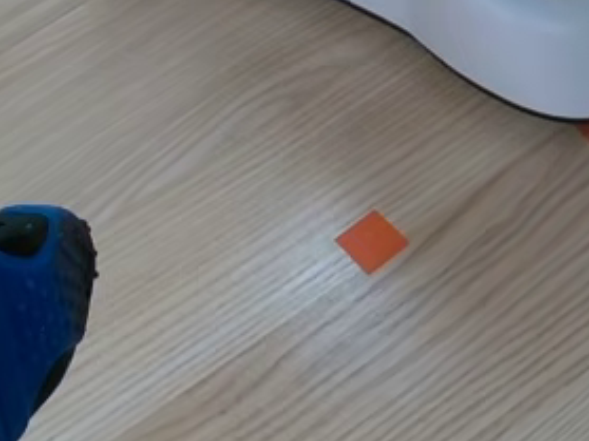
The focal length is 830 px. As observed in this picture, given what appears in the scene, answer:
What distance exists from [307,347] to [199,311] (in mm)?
42

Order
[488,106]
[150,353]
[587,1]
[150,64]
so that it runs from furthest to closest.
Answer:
1. [150,64]
2. [488,106]
3. [150,353]
4. [587,1]

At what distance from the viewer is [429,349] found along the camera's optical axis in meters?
0.283

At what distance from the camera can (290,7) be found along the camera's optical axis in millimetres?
355

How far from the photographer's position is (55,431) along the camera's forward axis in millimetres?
289

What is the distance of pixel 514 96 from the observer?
0.299 m

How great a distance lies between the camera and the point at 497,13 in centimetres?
27.8

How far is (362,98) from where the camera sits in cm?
33.1

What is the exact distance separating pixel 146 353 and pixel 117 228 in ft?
0.170

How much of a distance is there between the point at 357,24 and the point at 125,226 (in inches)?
4.95

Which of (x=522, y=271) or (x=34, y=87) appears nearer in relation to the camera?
(x=522, y=271)

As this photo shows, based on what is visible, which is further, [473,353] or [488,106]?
[488,106]

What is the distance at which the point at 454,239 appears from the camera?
29.9 centimetres

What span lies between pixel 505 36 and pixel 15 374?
0.743 ft

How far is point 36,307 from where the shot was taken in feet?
0.328

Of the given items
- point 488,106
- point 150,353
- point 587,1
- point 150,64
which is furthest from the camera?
point 150,64

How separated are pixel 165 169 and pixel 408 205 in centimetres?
9.5

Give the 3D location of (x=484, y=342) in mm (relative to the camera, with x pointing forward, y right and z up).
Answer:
(281, 66, -42)

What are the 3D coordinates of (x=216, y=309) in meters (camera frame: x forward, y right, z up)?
(0.300, -0.028, -0.032)

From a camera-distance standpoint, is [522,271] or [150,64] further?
[150,64]

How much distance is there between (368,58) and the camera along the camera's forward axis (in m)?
0.338

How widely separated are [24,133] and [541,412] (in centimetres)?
22.8

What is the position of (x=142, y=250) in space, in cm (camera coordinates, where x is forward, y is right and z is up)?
(31.5, -5.6, -1.1)
